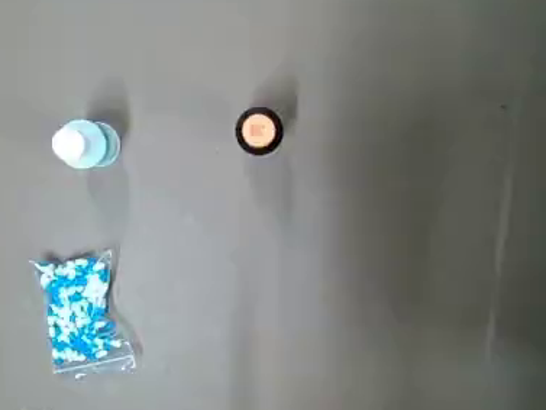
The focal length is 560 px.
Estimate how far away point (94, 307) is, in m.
0.623
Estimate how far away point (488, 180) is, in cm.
59.2
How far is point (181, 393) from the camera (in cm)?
64.3
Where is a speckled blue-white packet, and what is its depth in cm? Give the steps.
Position in the image: (90, 344)
Edge pixels: (73, 259), (96, 372)
Size in the image = √((96 - 73)² + (372 - 259)²) = 115 px
True size ≈ 13.4 cm
Distance from the camera = focal length · true size / size in the image = 560 · 13.4 / 115 = 65.3 cm
